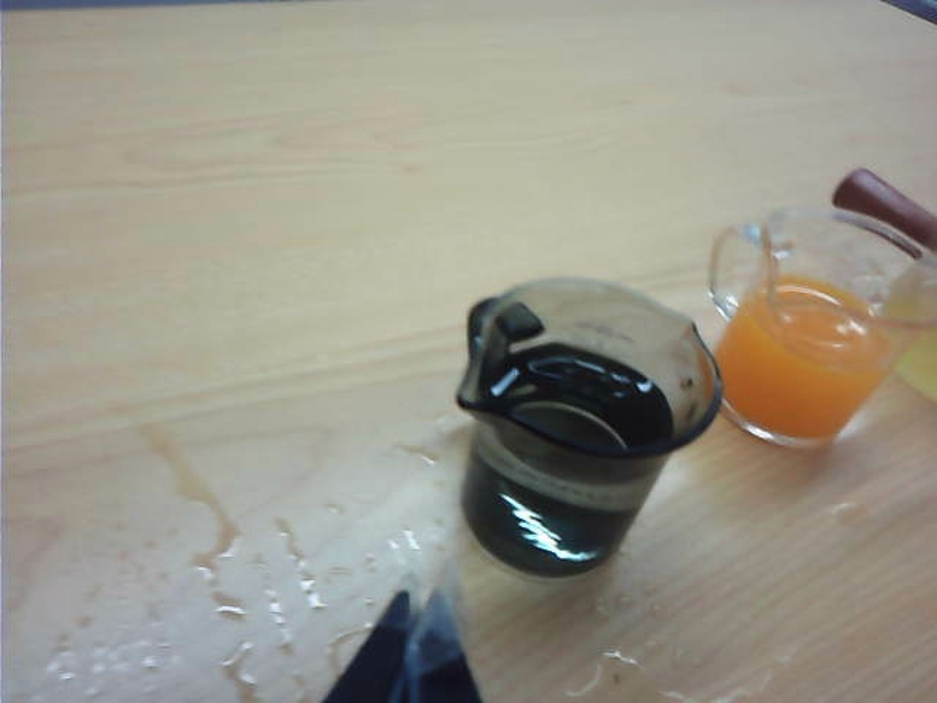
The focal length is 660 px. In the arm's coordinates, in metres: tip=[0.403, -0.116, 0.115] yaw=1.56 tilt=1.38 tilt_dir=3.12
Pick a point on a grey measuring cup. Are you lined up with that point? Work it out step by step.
Grey measuring cup: pixel (583, 425)
Spot straight below the gripper: below the picture
Gap right in the picture ~ 0.040 m
Gap up in the picture ~ 0.084 m
Picture right, in the arm's axes = (cos(yaw), sin(yaw)) = (cos(1.56), sin(1.56)) = (0.011, 1.000)
Picture up, in the arm's axes = (-sin(yaw), cos(yaw)) = (-1.000, 0.011)
Move = gap right * picture right + gap up * picture up = 0.040 * (0.011, 1.000) + 0.084 * (-1.000, 0.011) = (-0.084, 0.041) m
Target = tip + move = (0.403, -0.116) + (-0.084, 0.041) = (0.319, -0.075) m
Distance to move = sqrt((-0.084)**2 + 0.041**2) = 0.093 m
Lined up (within 0.02 m)? 0.093 >= 0.02, so no
